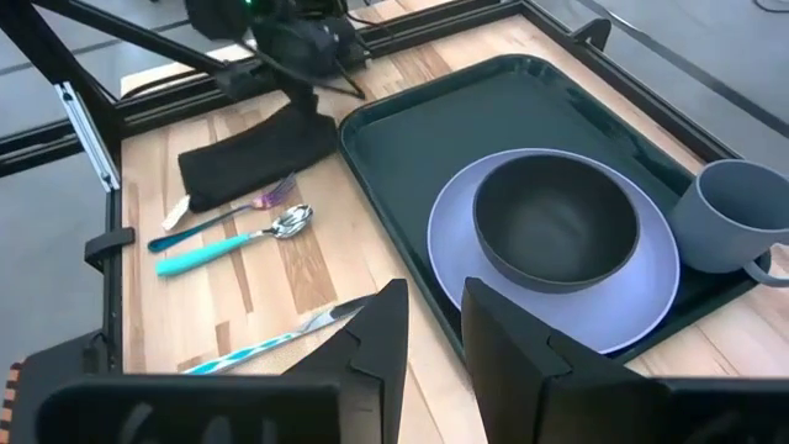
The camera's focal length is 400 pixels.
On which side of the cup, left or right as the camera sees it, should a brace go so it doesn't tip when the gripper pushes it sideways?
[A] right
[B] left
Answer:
[A] right
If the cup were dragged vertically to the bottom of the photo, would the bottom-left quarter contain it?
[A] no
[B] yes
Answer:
[A] no
